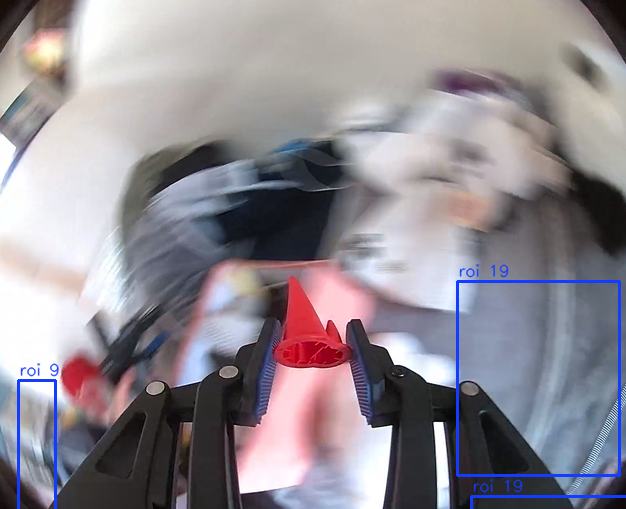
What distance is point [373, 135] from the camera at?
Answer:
48.3 centimetres
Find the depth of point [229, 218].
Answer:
68.2 centimetres
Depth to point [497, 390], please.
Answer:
18.4 centimetres
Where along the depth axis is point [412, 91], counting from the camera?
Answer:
52.9 centimetres
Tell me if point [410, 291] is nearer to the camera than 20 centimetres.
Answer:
Nope
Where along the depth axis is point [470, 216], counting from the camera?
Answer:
30.7 centimetres
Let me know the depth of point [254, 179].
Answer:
61.8 centimetres
